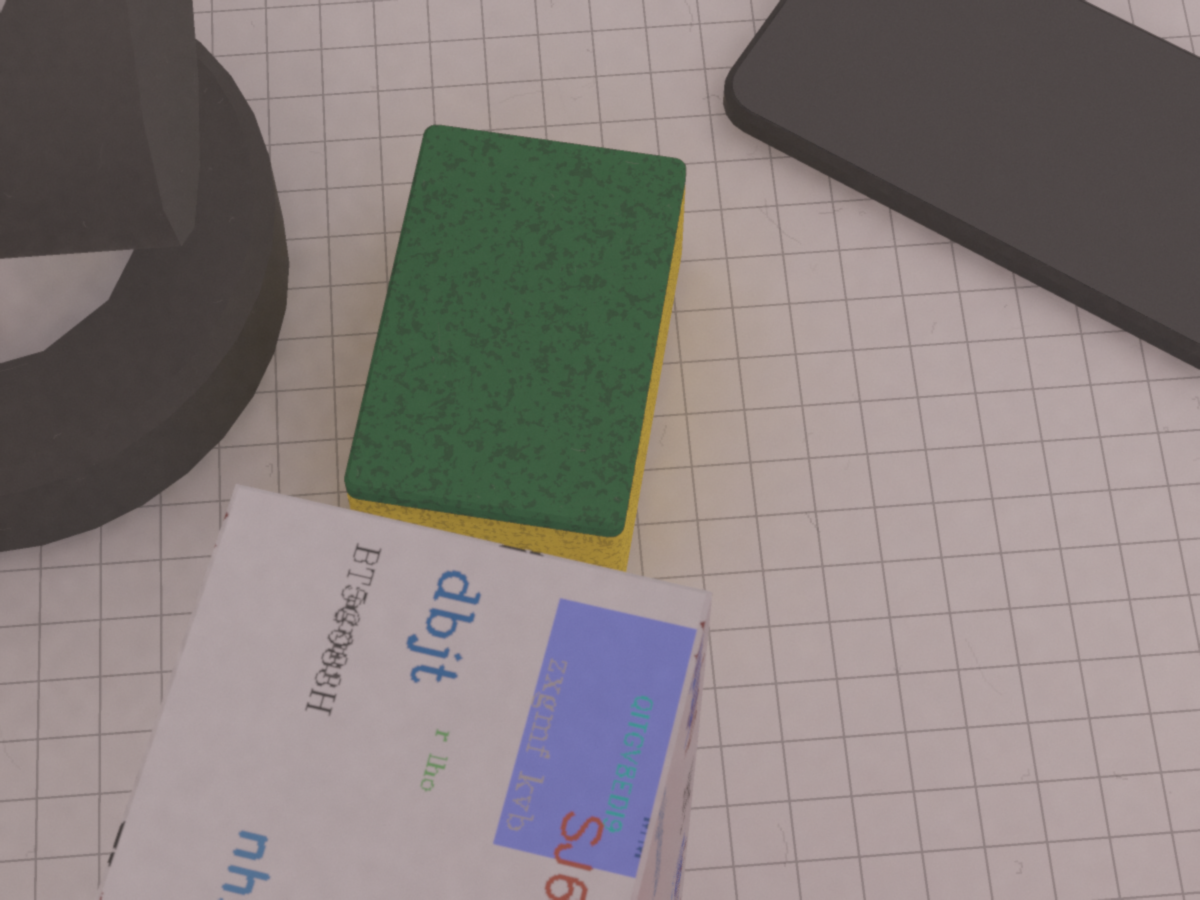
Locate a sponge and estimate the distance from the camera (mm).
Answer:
(522, 343), 523 mm

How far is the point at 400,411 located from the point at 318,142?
99 millimetres

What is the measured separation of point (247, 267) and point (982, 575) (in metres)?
0.169

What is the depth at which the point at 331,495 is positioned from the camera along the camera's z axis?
0.550 meters

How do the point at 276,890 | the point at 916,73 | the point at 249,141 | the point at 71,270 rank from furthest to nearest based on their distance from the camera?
1. the point at 916,73
2. the point at 249,141
3. the point at 71,270
4. the point at 276,890

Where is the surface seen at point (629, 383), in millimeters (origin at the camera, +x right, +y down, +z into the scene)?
(6, -14, 519)

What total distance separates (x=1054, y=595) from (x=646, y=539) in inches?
3.44

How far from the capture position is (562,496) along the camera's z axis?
0.508 metres

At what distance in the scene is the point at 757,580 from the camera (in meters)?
0.541

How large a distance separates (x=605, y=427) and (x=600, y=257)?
4.0 centimetres

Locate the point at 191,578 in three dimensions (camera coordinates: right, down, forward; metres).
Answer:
(-0.087, 0.027, 0.542)

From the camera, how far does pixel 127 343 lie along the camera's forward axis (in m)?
0.527

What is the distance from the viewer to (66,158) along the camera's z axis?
1.439 feet

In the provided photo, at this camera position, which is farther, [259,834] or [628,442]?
[628,442]

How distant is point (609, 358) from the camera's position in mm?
521

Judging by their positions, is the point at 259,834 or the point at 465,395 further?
the point at 465,395

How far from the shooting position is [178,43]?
1.610ft

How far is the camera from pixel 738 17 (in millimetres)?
604
